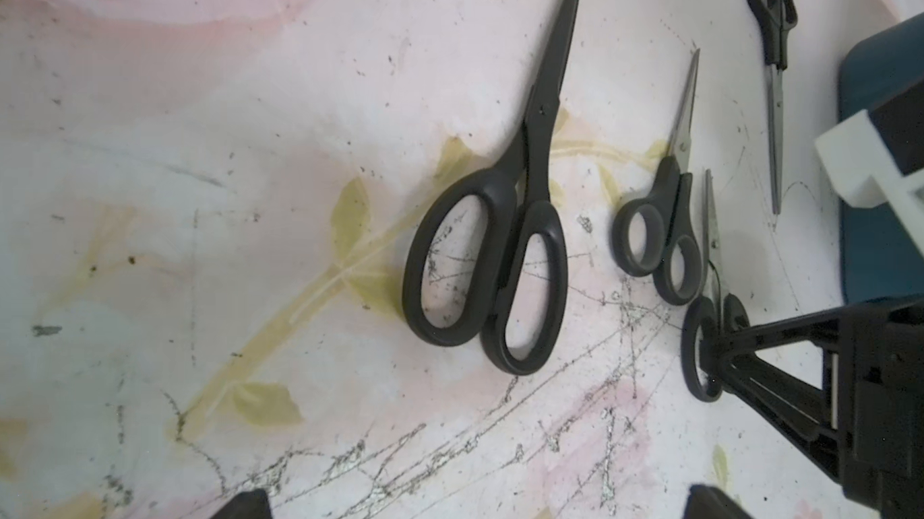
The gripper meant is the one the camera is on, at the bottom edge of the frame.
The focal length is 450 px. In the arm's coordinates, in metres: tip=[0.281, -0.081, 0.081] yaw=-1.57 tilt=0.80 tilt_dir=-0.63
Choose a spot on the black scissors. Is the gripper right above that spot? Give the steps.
Black scissors: pixel (515, 223)
Where the gripper would land: (376, 448)
Error right in the picture: about 0.051 m
Error up in the picture: about 0.075 m
Picture right, in the arm's axes = (cos(yaw), sin(yaw)) = (cos(-1.57), sin(-1.57)) = (0.001, -1.000)
Picture up, in the arm's axes = (-sin(yaw), cos(yaw)) = (1.000, 0.001)
Move = error right * picture right + error up * picture up = 0.051 * (0.001, -1.000) + 0.075 * (1.000, 0.001) = (0.075, -0.051) m
Target = tip + move = (0.281, -0.081) + (0.075, -0.051) = (0.356, -0.132) m
Distance to move = sqrt(0.075^2 + (-0.051)^2) = 0.091 m
Lined up (within 0.02 m)? 0.091 >= 0.02, so no
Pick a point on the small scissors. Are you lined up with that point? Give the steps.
Small scissors: pixel (776, 7)
Where the gripper would land: (376, 448)
Error right in the picture: about 0.259 m
Error up in the picture: about 0.234 m
Picture right, in the arm's axes = (cos(yaw), sin(yaw)) = (cos(-1.57), sin(-1.57)) = (0.001, -1.000)
Picture up, in the arm's axes = (-sin(yaw), cos(yaw)) = (1.000, 0.001)
Move = error right * picture right + error up * picture up = 0.259 * (0.001, -1.000) + 0.234 * (1.000, 0.001) = (0.234, -0.259) m
Target = tip + move = (0.281, -0.081) + (0.234, -0.259) = (0.515, -0.340) m
Distance to move = sqrt(0.234^2 + (-0.259)^2) = 0.349 m
Lined up (within 0.02 m)? 0.349 >= 0.02, so no
